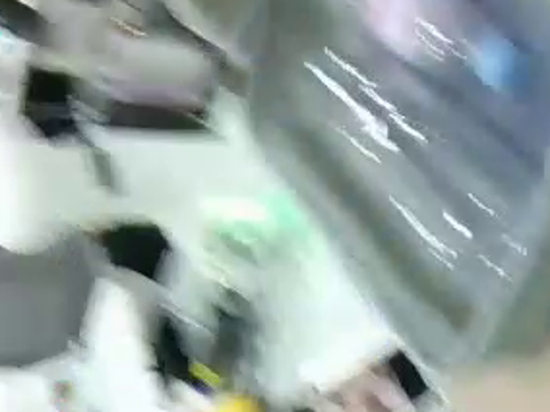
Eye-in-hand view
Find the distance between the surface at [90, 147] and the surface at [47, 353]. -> 334.0 centimeters.
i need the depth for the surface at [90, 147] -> 84.5 centimeters.
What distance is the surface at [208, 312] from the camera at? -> 100.3 centimeters.
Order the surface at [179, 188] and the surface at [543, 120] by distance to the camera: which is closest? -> The surface at [543, 120].
